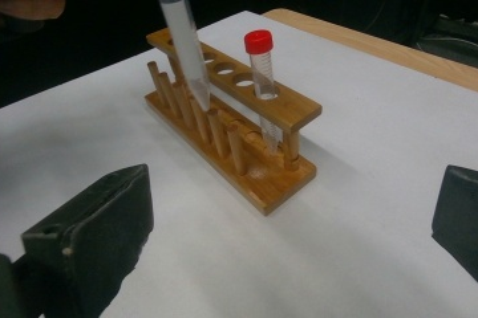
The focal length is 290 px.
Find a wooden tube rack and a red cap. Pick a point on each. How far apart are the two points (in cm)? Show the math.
Wooden tube rack: at (267, 176), depth: about 27.0 cm
Red cap: at (258, 39), depth: about 20.8 cm
Gap in the image plane: about 10.4 cm
Depth gap = 27.0 - 20.8 = 6.2 cm
Distance = sqrt(gap in the image plane^2 + depth gap^2) = sqrt(10.4^2 + 6.2^2) = 12.1 cm
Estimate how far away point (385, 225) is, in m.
0.24
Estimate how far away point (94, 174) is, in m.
0.31
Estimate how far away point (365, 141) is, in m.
0.31
